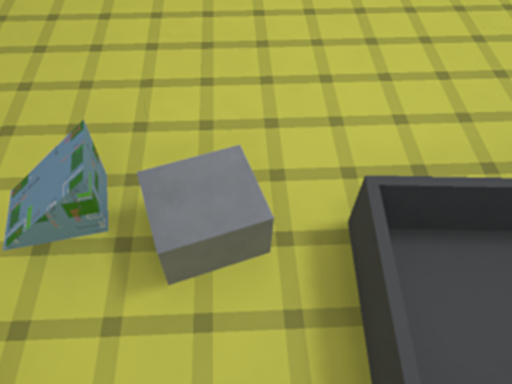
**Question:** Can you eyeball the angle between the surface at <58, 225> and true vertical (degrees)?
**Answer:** Approximately 0°

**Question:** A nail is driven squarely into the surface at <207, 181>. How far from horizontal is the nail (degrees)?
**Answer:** Approximately 90°

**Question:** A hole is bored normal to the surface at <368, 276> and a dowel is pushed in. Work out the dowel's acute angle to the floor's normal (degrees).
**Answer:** Approximately 90°

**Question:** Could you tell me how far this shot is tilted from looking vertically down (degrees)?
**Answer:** Approximately 35°

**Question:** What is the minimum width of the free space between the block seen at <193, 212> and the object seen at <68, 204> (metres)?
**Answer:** Approximately 0.027 m

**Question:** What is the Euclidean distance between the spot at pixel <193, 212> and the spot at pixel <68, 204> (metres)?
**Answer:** Approximately 0.075 m

